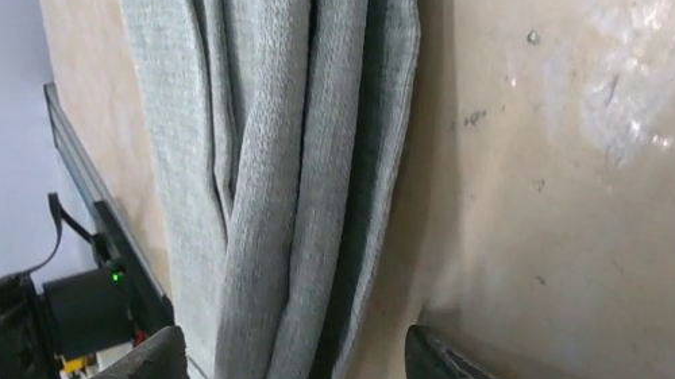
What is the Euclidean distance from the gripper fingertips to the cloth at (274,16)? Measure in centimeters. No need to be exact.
About 8 centimeters from the cloth at (274,16).
